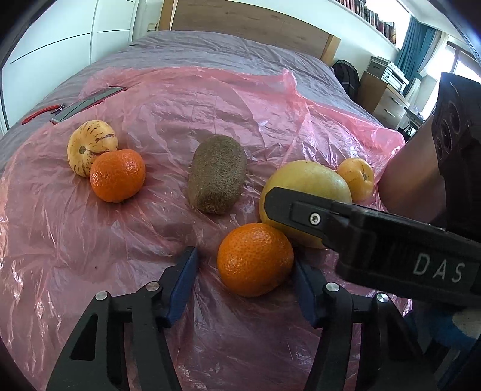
What's the minimum gripper opening that fits around the kiwi?
about 39 millimetres

How far off is the pink plastic sheet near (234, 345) from whoever took this picture?
about 83 millimetres

Guess how far the yellow fruit near (313, 178) is from the lens.
about 111 millimetres

What's the z-distance of the kiwi from the camera?
about 130 millimetres

Quick check: how far is the kiwi near (219, 163) from the yellow fruit near (313, 178)?
about 65 millimetres

